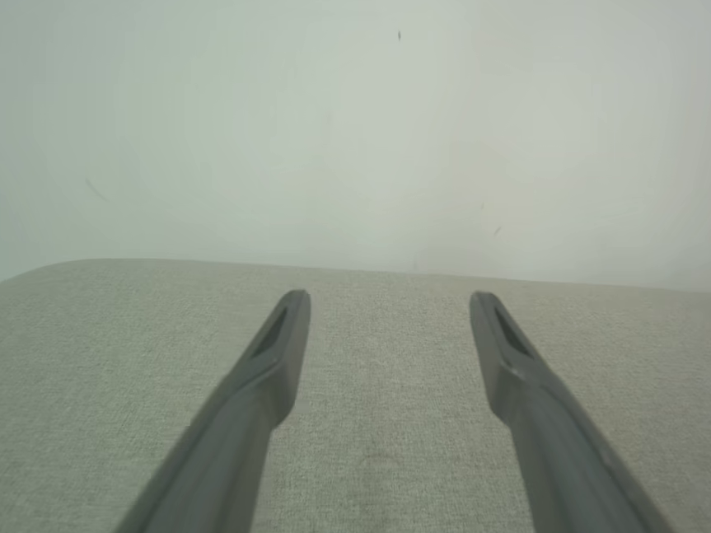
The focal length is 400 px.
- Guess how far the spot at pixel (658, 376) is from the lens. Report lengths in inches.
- 12in or so.
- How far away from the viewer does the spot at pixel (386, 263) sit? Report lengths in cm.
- 63cm or so.
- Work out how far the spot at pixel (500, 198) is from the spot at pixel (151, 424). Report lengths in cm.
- approx 53cm
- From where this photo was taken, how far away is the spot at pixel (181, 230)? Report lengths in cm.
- That's 60cm.
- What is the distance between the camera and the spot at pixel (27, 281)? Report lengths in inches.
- Estimated at 16in.
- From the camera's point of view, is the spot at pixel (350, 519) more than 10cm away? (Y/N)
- Y
